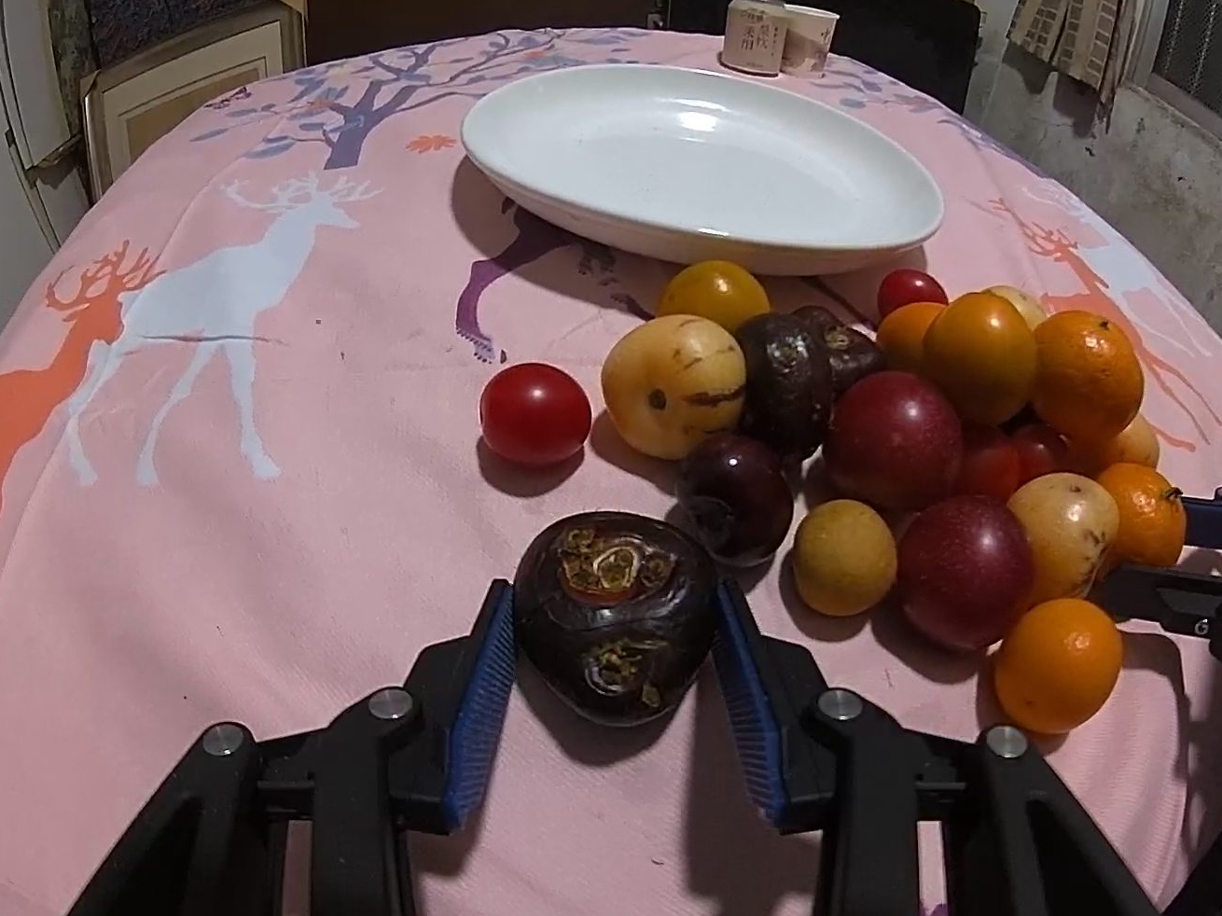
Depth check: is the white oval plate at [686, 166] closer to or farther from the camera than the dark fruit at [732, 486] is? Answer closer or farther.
farther

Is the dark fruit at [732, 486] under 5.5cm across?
yes

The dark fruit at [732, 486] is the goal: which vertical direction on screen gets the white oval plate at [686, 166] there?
down

